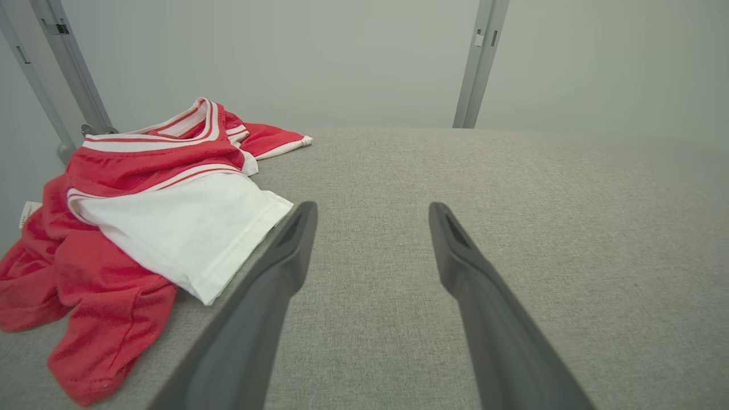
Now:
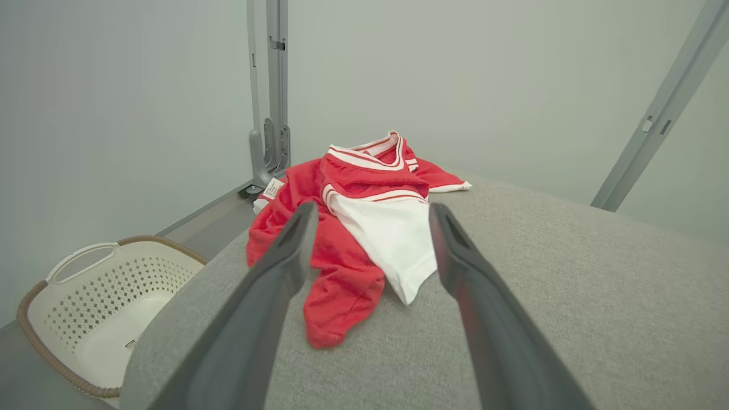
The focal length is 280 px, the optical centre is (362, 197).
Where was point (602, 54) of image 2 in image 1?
out of view
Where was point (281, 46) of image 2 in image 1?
[63, 29]
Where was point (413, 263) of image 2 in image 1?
[221, 251]
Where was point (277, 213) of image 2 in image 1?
[28, 248]
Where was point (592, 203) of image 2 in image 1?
[453, 125]
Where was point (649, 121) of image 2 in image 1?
[479, 34]
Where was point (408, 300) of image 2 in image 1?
[207, 299]
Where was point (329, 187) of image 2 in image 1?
[71, 192]
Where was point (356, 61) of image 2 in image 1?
[165, 27]
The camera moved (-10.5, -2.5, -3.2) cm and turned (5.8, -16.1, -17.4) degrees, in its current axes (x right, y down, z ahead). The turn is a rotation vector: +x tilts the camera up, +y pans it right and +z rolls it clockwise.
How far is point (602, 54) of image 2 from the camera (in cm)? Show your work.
Same point in image 1: out of view, so can't triangulate
Estimated depth ~ 55.4 cm
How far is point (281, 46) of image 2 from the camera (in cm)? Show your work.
Same point in image 1: (63, 29)
Lens distortion: too large to triangulate
Estimated depth ~ 73.6 cm
